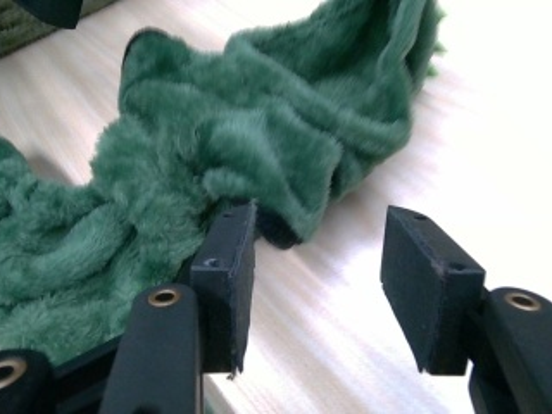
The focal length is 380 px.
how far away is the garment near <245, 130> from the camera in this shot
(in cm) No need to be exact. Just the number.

15

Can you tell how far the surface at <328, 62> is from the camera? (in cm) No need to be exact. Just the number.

18

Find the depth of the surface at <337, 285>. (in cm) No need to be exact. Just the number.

17

